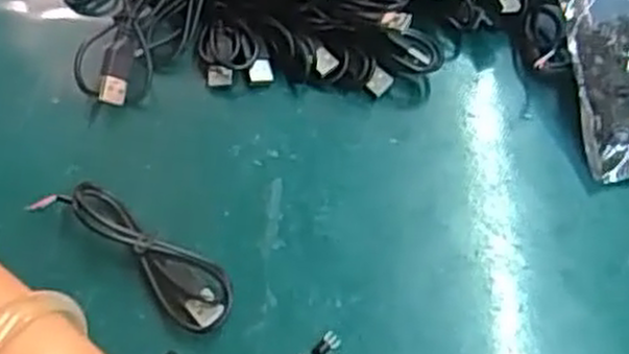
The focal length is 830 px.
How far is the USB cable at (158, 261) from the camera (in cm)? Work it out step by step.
Opposite edges: (50, 194), (218, 327)
Physical size ≈ 9.3 cm
Size in the image = √((218 - 50)² + (327 - 194)²) = 214 px
Depth = focal length × physical size / size in the image = 830 × 9.3 / 214 = 36.1 cm
